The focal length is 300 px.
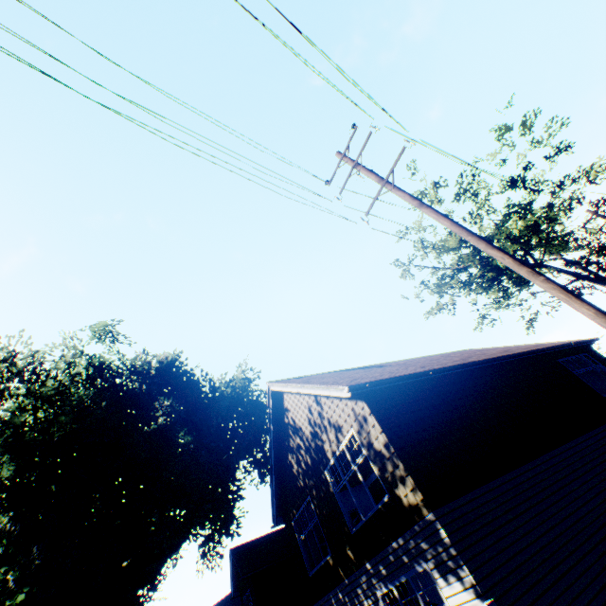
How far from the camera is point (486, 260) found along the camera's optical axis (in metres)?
25.6

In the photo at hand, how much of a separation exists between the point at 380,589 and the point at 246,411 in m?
22.1

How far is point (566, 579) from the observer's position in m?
6.58

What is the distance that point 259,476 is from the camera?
1195 inches

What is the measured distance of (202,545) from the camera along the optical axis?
1265 inches

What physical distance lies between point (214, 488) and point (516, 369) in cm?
3126

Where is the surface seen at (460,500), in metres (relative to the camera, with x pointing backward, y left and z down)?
(-7.36, -3.83, 4.80)

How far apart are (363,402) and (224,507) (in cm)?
3017

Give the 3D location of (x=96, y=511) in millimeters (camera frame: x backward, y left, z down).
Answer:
(-22234, 15182, 15321)

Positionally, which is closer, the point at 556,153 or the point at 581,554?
the point at 581,554

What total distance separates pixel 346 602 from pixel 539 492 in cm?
733

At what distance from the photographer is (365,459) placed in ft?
57.6

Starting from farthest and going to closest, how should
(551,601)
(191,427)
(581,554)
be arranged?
(191,427)
(581,554)
(551,601)

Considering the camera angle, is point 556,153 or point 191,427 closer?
point 556,153

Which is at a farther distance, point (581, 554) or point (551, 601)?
point (581, 554)

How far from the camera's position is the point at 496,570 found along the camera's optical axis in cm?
634

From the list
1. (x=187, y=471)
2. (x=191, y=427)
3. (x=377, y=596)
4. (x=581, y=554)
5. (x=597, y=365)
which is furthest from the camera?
(x=191, y=427)

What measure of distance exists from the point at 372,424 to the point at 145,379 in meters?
24.0

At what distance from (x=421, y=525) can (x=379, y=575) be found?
2951mm

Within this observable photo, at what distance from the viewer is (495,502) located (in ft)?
24.8

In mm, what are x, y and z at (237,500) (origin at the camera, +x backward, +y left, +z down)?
(-33031, 7174, 21522)

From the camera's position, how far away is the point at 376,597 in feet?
28.9

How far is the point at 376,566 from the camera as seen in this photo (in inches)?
345
